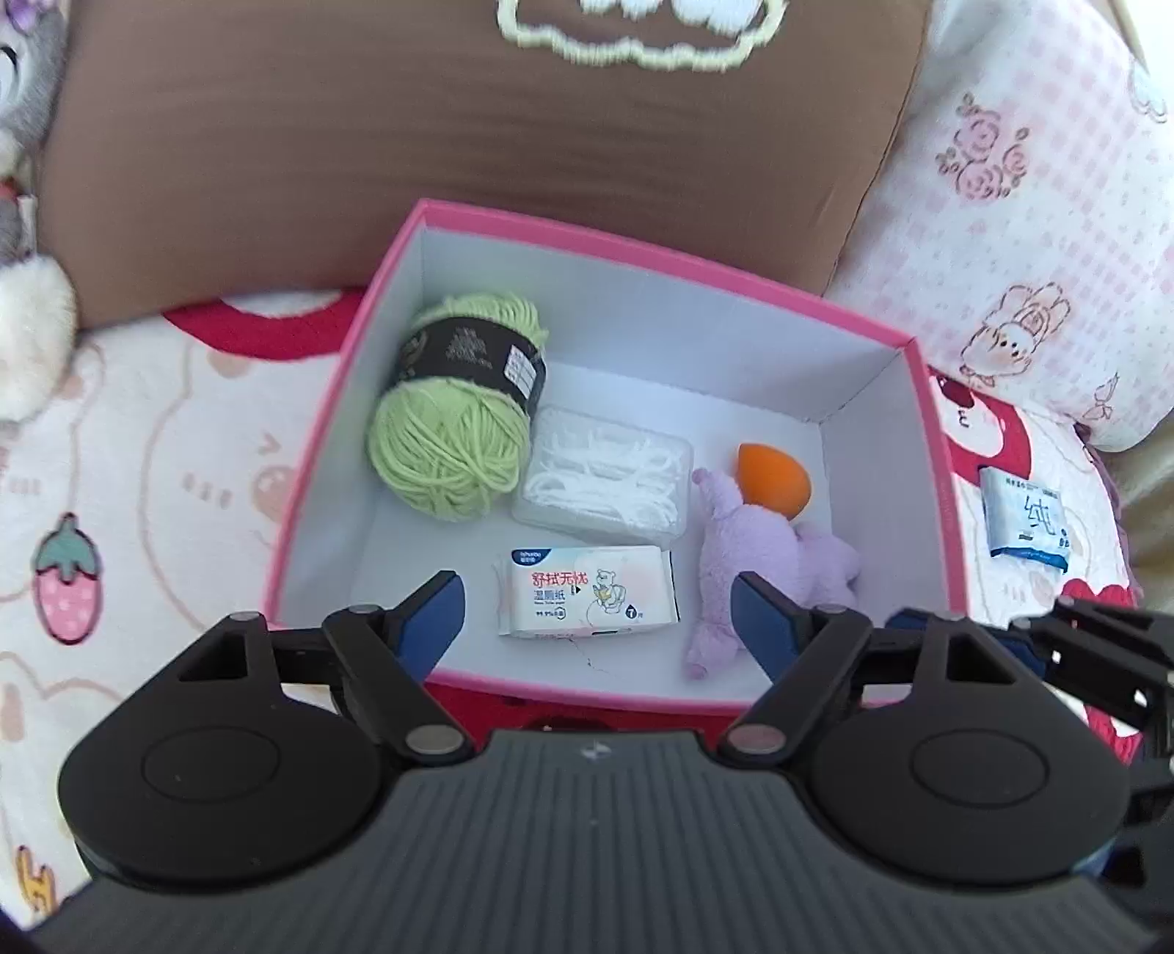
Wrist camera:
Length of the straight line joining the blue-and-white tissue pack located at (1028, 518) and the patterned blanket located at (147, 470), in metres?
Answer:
Just about 0.649 metres.
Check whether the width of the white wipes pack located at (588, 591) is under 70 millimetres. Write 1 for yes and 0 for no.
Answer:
1
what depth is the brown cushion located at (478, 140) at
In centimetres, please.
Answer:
Approximately 25.3 centimetres.
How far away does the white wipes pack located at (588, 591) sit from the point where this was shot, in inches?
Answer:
I'd estimate 10.2 inches.
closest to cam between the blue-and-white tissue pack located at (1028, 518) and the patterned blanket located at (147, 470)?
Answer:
Looks like the patterned blanket.
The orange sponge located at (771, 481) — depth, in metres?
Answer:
The depth is 0.302 metres.
